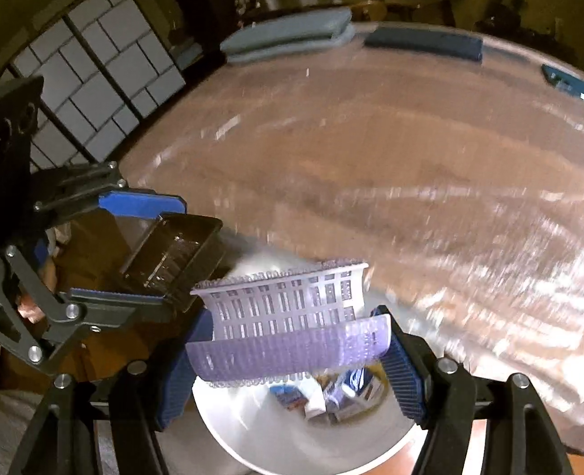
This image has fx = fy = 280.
Which is nearer to us in this shot, the small lilac perforated basket at column 288, row 315 or point column 457, row 174? small lilac perforated basket at column 288, row 315
What depth does the camera see point column 168, row 362 at? Report lengths in mm. A rough figure will do. 73
At what distance from the camera does point column 382, row 74 appear? Report lengths in mm. A rough figure will do. 238
Between the small lilac perforated basket at column 288, row 315 and point column 382, row 74, what's the distance? Report lengths in mm. A rough figure will do. 256
Compare the depth of point column 273, row 84 and point column 478, row 83; which is closer to the camera? point column 478, row 83
Compute the depth of point column 483, row 262 in camera coordinates. Report lengths in mm. A rough figure will do. 116
